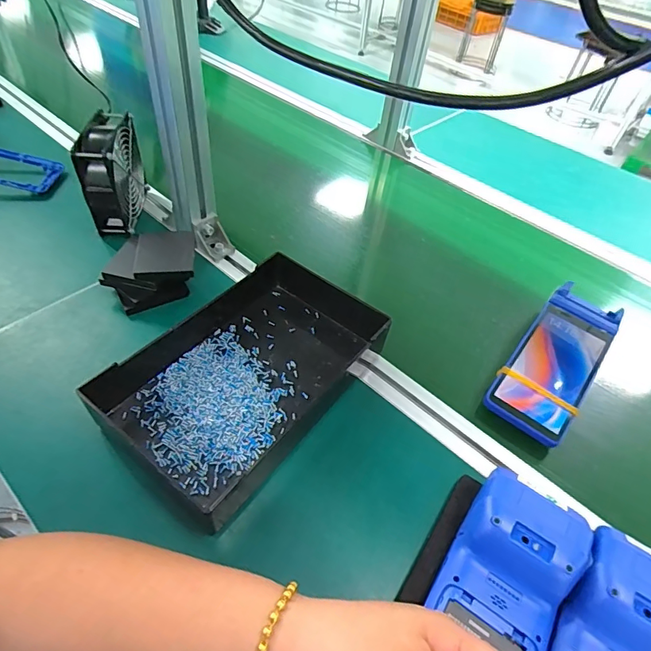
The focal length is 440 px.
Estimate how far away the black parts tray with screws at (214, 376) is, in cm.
44.7
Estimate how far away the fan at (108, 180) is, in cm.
57.4
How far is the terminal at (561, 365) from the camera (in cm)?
49.3
